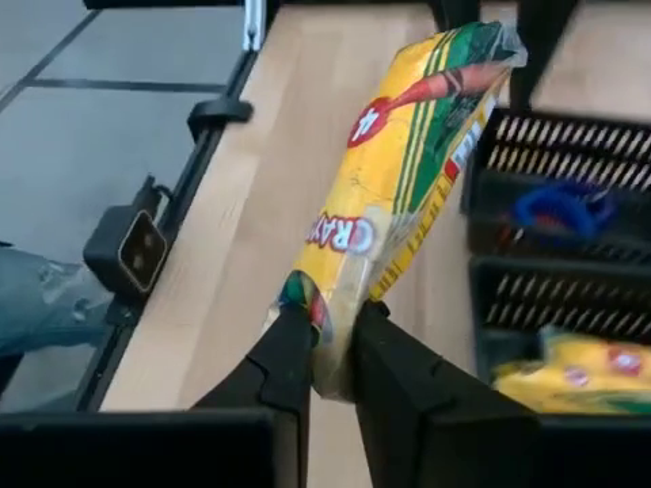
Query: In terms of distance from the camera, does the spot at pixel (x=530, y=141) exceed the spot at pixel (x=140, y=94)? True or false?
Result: false
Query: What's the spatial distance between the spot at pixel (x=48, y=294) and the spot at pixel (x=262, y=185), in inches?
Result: 16.6
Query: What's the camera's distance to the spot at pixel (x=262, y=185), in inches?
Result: 14.1
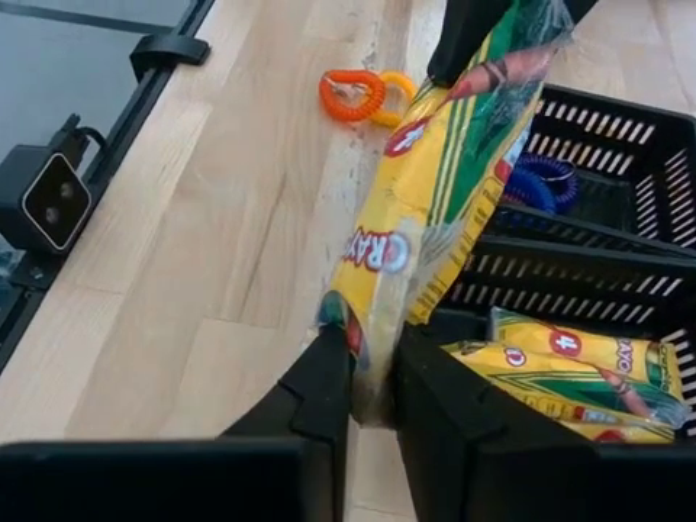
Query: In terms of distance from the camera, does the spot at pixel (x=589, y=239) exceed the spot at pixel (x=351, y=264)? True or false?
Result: true
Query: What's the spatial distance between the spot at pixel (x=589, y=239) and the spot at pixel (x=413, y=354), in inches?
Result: 8.0
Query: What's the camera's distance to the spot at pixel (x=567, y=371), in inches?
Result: 8.0
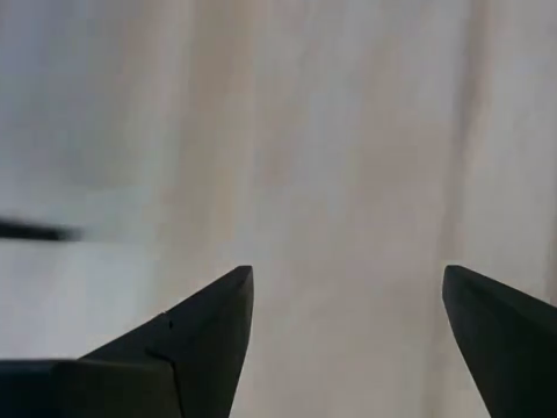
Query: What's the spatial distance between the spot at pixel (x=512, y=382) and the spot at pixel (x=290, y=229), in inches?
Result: 6.5
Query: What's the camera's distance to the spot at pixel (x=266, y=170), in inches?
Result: 9.6
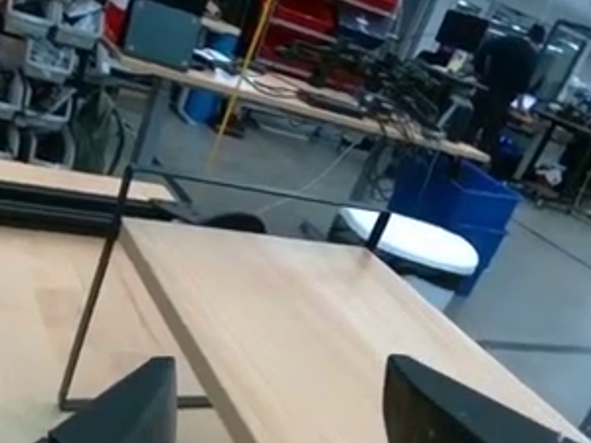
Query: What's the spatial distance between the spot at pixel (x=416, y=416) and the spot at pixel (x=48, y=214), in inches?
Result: 23.9
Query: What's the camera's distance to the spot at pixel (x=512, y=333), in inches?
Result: 116.5
